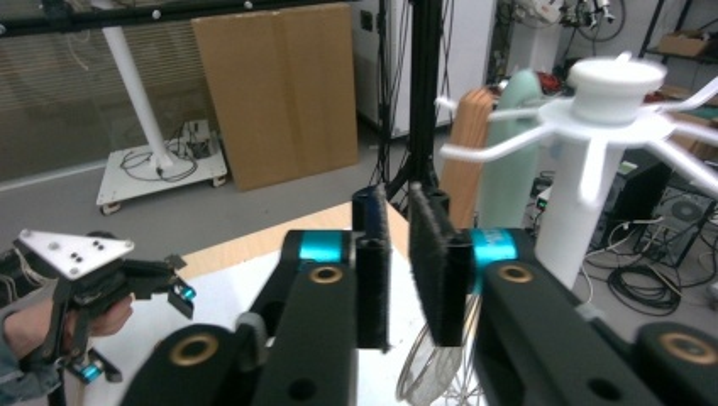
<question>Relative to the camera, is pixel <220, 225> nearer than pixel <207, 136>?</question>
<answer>yep</answer>
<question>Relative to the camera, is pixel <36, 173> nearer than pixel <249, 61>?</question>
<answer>nope</answer>
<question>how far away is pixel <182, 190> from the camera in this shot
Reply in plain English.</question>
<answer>From where the picture was taken, pixel <182, 190> is about 212 cm away.</answer>
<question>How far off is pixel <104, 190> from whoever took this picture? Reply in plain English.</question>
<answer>Measured from the camera, pixel <104, 190> is 202 cm away.</answer>
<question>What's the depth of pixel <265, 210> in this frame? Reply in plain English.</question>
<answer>The depth of pixel <265, 210> is 191 cm.</answer>
